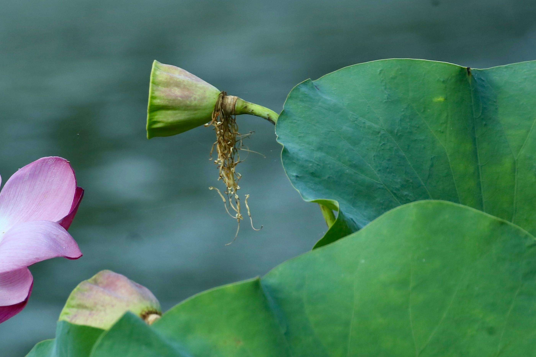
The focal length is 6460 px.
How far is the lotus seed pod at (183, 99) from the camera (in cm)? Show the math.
Endpoints: (154, 60), (154, 137)
True size ≈ 5.4 cm
Size in the image = 137 − 60 = 77 px
Distance = focal length × true size / size in the image = 6460 × 5.4 / 77 = 453.0 cm
